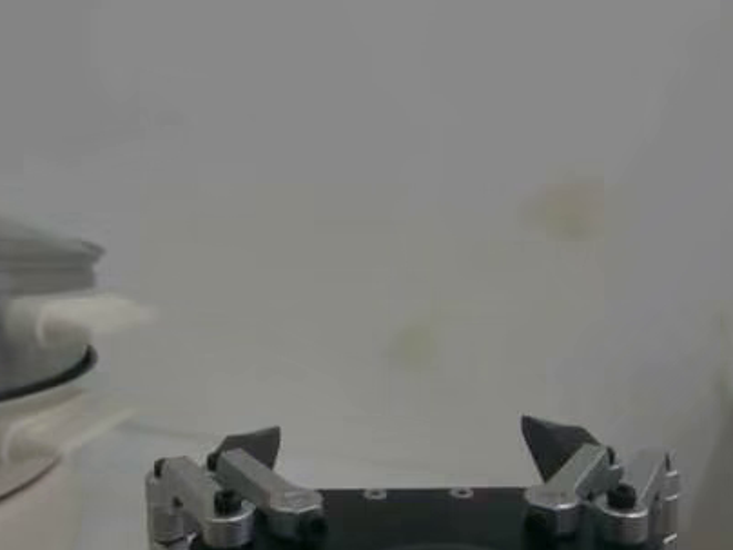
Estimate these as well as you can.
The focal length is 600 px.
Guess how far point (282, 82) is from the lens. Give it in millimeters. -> 677mm
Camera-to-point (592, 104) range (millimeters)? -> 685mm
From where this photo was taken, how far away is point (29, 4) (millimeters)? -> 668mm
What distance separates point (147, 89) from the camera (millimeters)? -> 675mm
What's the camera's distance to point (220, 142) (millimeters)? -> 678mm
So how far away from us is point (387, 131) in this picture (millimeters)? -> 681mm
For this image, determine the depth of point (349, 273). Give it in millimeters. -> 686mm
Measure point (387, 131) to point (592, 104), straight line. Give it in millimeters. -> 237mm
